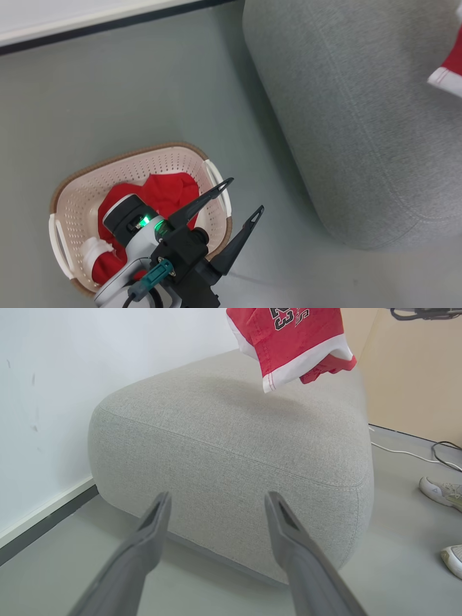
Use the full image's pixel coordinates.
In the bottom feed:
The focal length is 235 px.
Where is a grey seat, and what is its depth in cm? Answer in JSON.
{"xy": [235, 437], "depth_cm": 38.0}
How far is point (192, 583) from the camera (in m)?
0.520
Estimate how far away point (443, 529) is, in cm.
73.7
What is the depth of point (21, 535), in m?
0.507
